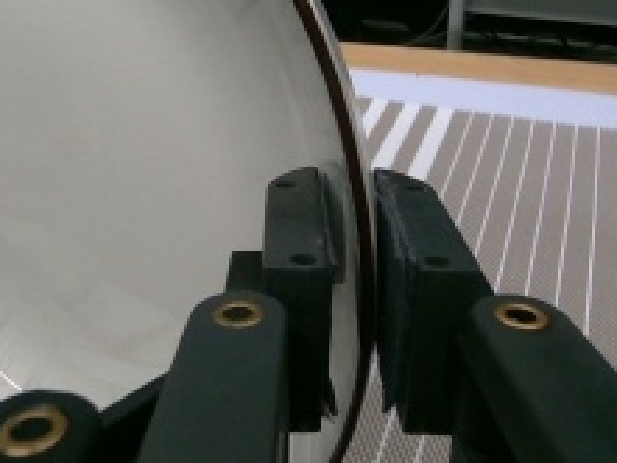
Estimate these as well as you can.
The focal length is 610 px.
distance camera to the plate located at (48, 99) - 15.3 cm
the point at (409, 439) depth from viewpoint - 22.3 cm
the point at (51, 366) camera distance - 17.0 cm
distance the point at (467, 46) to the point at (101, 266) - 176.2 cm
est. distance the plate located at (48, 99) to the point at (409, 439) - 16.5 cm
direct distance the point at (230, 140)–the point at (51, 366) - 9.1 cm
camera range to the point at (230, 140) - 12.5 cm
